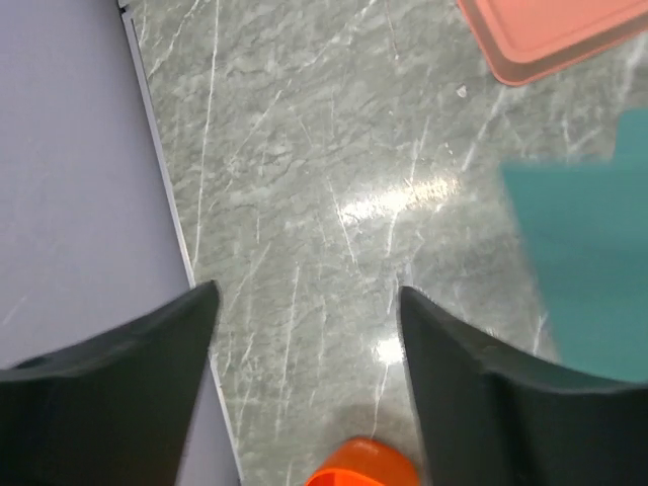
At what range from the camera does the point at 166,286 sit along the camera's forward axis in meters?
0.46

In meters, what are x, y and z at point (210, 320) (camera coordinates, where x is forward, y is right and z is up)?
(0.142, -0.040, -0.027)

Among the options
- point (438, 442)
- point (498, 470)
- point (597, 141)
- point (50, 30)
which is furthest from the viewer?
point (50, 30)

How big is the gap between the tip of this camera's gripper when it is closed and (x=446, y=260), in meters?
0.24

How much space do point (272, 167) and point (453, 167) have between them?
17.8 centimetres

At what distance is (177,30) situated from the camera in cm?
43.7

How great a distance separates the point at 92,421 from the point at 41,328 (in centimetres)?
32.3

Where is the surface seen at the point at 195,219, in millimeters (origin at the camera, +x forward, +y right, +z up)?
(448, -143, 30)

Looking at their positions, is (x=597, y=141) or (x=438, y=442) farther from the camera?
(x=597, y=141)

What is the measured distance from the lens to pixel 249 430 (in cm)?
44.9

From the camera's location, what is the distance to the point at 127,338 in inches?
3.56

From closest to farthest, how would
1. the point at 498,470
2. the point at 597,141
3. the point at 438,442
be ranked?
the point at 498,470
the point at 438,442
the point at 597,141

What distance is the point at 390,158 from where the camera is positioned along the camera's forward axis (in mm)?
372

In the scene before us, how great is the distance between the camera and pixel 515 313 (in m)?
0.35

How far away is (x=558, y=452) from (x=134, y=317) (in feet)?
1.40

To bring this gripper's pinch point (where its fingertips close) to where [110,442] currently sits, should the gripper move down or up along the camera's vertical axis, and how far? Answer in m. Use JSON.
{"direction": "down", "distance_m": 0.021}

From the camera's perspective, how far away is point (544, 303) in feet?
1.11

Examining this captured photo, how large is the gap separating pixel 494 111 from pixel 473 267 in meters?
0.14

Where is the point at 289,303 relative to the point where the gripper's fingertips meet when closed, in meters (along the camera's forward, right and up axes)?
(0.269, -0.029, -0.043)

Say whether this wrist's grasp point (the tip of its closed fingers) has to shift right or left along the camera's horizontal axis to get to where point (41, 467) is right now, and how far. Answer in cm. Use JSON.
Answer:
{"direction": "left", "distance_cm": 3.8}

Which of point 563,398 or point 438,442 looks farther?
point 438,442

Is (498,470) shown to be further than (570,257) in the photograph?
No

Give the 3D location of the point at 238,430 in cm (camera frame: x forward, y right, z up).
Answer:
(45.4, -9.7, -21.3)

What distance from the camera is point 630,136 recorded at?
30.8 centimetres

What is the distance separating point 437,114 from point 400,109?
0.112 feet

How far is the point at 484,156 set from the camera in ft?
1.13

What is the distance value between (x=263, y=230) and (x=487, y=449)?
366mm
